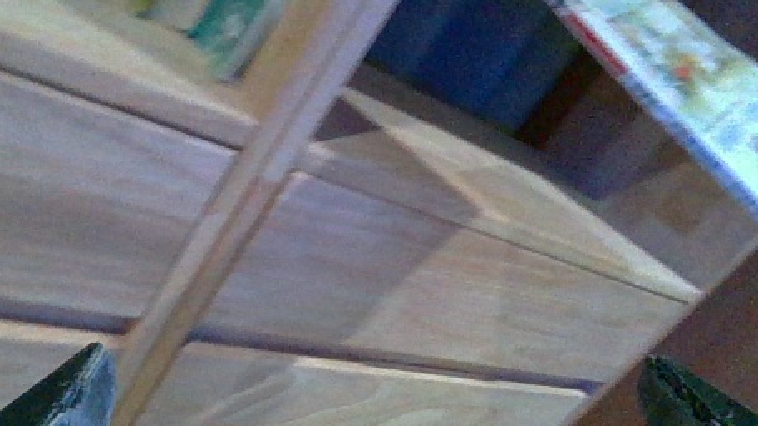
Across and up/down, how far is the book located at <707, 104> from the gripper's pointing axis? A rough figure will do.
right 21 centimeters, down 5 centimeters
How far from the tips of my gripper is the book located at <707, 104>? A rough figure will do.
34 centimeters
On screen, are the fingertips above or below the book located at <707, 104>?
below
